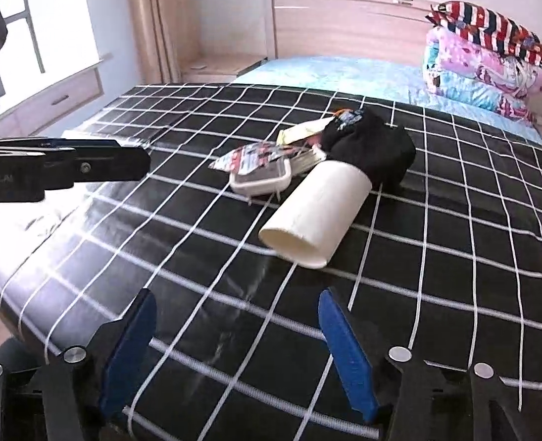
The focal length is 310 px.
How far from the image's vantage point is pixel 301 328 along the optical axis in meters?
0.188

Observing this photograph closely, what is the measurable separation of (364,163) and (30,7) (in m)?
2.463

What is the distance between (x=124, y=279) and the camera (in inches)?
8.68

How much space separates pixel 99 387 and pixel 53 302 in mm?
204

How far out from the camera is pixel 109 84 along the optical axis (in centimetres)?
147.8

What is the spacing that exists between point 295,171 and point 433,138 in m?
0.202

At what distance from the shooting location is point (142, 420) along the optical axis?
146 mm

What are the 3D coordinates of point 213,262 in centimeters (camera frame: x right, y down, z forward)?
(-4.4, 3.2, 23.1)

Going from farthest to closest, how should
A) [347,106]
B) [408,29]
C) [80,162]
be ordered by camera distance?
[408,29], [347,106], [80,162]

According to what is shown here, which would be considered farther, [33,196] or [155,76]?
[155,76]

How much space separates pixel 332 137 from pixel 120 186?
23.6 centimetres

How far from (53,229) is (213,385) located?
24.2 cm

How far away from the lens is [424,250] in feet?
0.743

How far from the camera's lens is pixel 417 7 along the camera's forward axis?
130.5 cm

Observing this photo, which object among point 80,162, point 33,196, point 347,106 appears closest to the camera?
point 33,196

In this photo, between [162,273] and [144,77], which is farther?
[144,77]

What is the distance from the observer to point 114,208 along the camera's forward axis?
0.284 meters

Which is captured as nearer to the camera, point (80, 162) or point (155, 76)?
point (80, 162)

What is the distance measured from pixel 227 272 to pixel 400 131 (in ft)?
0.685

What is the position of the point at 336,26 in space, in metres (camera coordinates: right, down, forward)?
(0.438, -1.216, 1.604)

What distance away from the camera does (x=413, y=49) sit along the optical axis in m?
1.499

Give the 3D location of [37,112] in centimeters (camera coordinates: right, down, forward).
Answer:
(-115.5, -55.4, 112.3)

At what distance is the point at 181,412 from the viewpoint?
148 millimetres
